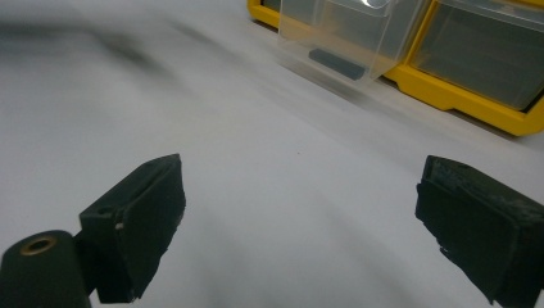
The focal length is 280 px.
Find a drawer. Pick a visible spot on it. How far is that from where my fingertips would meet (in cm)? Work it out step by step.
Where the fingertips would meet: at (293, 175), depth ≈ 11.2 cm
Drawer: at (347, 34), depth ≈ 25.3 cm
Forward = object depth - fingertip depth = 25.3 - 11.2 = 14.1 cm
Right of the fingertips ≈ 6.0 cm
Down from the fingertips ≈ -11.8 cm
Distance = sqrt(forward^2 + right^2 + down^2) = sqrt(14.1^2 + 6.0^2 + (-11.8)^2) = 19.3 cm
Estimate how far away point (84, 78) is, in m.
0.276
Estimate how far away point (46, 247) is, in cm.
6.0
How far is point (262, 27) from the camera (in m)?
0.425
